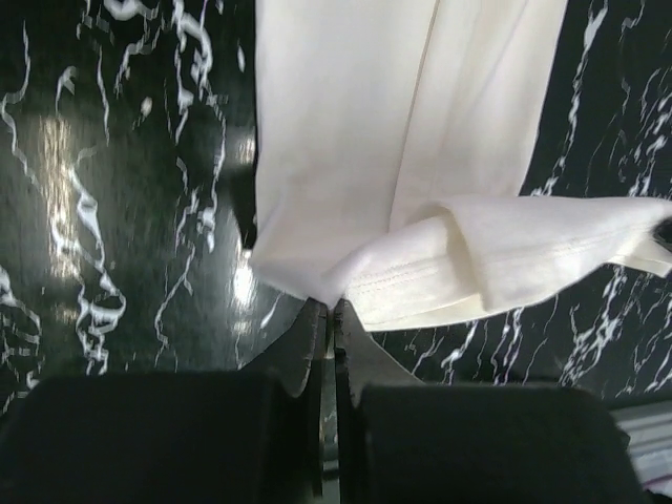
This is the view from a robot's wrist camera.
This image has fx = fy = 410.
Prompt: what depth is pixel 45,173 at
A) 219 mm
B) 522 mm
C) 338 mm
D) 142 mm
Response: A

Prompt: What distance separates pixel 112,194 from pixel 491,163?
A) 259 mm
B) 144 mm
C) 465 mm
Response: A

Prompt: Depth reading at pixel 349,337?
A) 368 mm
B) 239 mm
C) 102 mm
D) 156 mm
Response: C

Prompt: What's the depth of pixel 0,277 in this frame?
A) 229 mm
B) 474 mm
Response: A

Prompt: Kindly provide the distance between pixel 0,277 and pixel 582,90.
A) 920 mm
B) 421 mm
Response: B

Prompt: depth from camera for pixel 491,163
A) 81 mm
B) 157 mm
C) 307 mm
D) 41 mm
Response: C

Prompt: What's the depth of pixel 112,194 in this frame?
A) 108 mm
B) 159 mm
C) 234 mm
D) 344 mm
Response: C

